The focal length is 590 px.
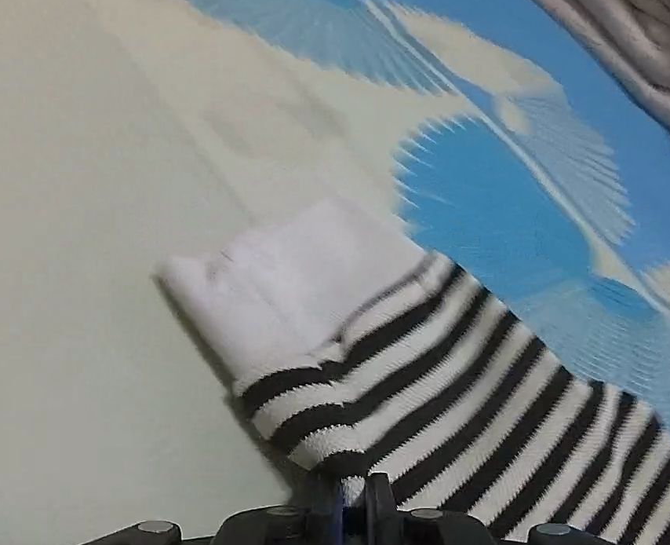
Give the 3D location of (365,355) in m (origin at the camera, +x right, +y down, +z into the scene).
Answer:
(0.011, 0.030, 0.209)

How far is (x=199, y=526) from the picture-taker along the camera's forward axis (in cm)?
16.2

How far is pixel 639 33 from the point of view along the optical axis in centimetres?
60.1

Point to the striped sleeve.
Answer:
(498, 401)

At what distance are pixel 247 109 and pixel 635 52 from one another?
0.538 meters

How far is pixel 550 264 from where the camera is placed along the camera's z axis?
0.314 metres

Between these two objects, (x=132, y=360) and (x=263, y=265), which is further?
(x=263, y=265)

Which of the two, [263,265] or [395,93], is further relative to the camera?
[395,93]

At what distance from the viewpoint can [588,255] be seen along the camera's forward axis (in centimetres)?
33.7

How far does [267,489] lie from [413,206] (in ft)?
0.559

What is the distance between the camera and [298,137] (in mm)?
302

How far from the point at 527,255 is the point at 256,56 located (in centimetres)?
20.0

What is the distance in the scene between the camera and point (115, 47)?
0.997 feet

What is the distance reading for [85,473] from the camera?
0.521ft

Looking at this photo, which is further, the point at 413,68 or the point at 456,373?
the point at 413,68

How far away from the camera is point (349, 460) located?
6.79 inches

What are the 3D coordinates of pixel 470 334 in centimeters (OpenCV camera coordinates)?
(5.5, 2.5, 23.2)

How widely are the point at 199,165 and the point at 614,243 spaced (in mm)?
269
